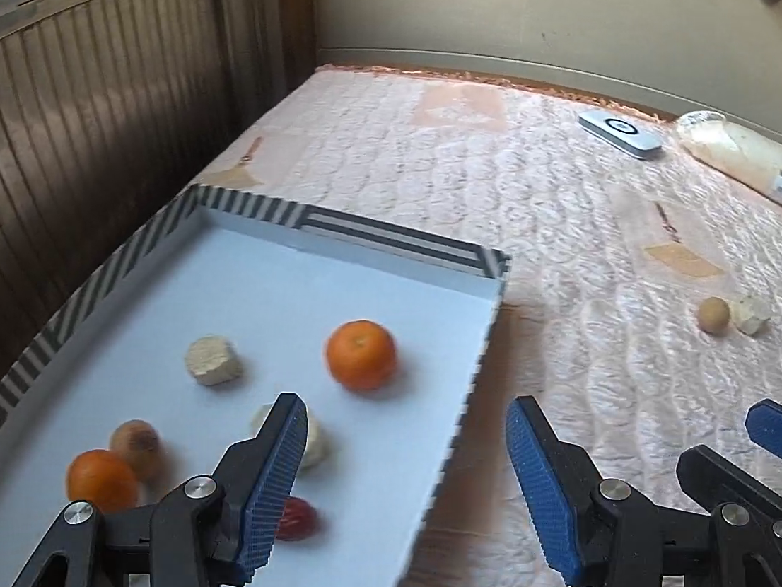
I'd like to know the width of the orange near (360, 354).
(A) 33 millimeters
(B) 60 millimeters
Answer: (A) 33 millimeters
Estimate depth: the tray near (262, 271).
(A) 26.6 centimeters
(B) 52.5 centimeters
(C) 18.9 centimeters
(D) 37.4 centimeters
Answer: (A) 26.6 centimeters
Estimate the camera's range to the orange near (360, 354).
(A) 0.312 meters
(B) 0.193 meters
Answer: (B) 0.193 meters
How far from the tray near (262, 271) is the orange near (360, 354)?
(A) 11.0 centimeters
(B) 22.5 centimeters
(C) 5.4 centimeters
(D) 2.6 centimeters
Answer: (A) 11.0 centimeters
